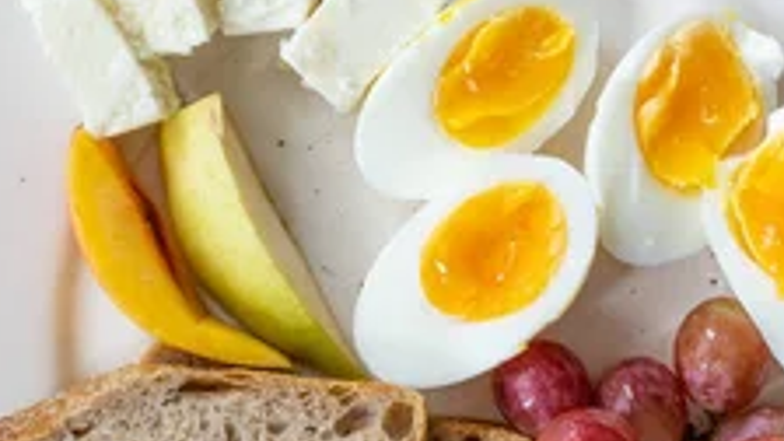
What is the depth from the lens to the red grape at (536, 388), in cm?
54.8
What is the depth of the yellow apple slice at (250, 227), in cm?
55.8
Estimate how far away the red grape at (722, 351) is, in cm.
54.2
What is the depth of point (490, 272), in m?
0.546
